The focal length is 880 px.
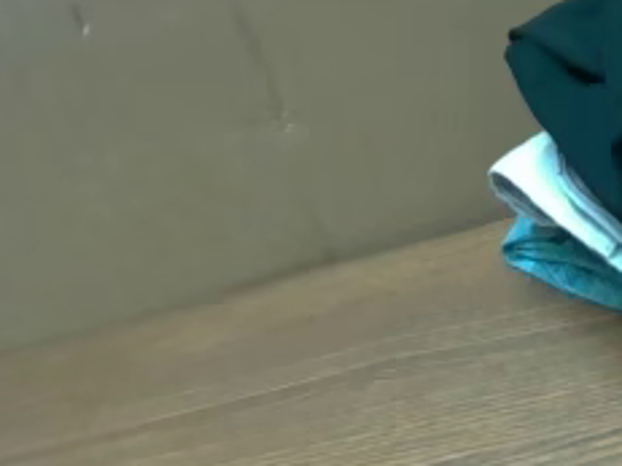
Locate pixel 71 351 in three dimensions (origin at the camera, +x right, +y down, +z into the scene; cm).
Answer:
(-18.2, 9.2, 68.7)

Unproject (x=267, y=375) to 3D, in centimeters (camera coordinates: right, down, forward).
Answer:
(-2.5, 8.8, 54.0)

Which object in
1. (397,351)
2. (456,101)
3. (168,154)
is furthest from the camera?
(168,154)

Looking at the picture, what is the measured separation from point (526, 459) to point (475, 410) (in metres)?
0.05

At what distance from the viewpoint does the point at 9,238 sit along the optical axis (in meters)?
0.68

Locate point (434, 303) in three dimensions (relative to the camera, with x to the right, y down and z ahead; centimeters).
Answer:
(7.9, 4.5, 54.7)

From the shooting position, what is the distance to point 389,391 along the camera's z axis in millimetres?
475

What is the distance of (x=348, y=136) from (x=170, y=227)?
15.3cm

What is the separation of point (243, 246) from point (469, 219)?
0.557 feet

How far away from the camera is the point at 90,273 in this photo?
68.9 centimetres

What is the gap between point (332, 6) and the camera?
57.0cm

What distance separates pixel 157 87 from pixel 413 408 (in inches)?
11.48

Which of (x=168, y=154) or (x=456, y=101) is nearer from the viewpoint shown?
(x=456, y=101)

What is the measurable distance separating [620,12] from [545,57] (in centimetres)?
4.9

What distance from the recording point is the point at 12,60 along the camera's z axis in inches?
24.02

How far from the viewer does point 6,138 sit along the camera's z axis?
2.097 feet

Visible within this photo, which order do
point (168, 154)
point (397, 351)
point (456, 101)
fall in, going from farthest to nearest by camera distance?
1. point (168, 154)
2. point (456, 101)
3. point (397, 351)

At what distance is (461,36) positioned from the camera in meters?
0.57

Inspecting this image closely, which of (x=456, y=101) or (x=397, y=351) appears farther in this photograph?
(x=456, y=101)

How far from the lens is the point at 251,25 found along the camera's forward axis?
1.908 ft

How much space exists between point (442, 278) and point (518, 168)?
0.427 ft

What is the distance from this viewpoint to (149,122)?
24.48 inches
